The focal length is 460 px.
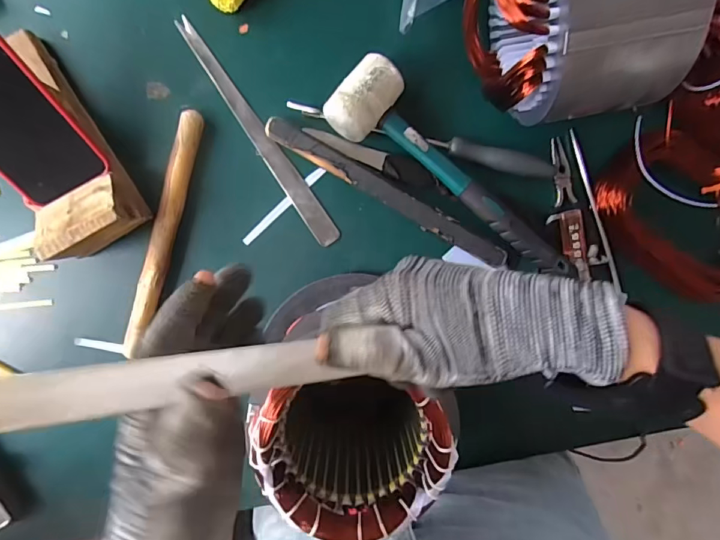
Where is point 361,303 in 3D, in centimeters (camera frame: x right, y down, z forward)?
(0.1, 1.7, 24.1)

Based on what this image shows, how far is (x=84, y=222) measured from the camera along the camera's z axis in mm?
398

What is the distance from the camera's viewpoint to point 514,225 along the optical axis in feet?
1.446

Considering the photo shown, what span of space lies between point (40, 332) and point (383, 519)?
1.278 feet

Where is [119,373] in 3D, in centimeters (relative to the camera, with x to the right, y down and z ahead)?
(-9.9, 4.3, 19.0)

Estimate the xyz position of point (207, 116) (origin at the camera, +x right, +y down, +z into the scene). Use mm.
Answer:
(-150, -152, 454)

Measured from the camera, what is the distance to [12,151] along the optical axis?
401 mm

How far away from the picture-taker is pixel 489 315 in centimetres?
21.6

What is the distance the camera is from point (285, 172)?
45.9 centimetres

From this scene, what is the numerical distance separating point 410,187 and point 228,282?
0.250m

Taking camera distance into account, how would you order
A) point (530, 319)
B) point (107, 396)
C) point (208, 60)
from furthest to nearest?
point (208, 60) > point (530, 319) > point (107, 396)

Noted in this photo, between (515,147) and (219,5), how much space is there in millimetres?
318

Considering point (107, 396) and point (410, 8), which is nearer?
point (107, 396)

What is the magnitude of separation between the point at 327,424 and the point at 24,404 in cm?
29.4

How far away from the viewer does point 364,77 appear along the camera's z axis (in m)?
0.406

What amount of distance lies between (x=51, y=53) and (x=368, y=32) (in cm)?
30.8

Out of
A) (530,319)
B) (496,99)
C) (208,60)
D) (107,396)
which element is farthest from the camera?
(208,60)

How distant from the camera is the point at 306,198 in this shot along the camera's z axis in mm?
460

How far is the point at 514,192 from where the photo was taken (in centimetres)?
46.5

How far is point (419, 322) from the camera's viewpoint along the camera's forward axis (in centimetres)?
22.4

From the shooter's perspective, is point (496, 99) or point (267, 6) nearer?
point (496, 99)

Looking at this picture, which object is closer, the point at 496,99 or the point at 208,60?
the point at 496,99

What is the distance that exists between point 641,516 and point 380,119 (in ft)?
4.832
